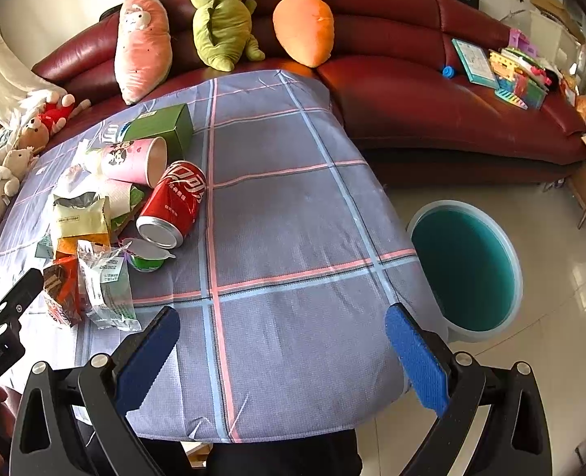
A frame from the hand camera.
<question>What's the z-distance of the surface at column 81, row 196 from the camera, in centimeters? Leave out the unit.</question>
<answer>23.4</answer>
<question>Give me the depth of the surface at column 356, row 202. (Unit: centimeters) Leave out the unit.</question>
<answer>28.8</answer>
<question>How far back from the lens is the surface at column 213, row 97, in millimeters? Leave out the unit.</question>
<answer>483</answer>
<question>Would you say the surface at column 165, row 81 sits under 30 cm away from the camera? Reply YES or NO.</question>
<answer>NO</answer>
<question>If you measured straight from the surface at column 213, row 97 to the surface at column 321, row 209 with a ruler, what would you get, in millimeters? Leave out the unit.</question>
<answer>408</answer>
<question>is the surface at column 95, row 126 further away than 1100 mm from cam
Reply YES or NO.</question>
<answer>NO</answer>
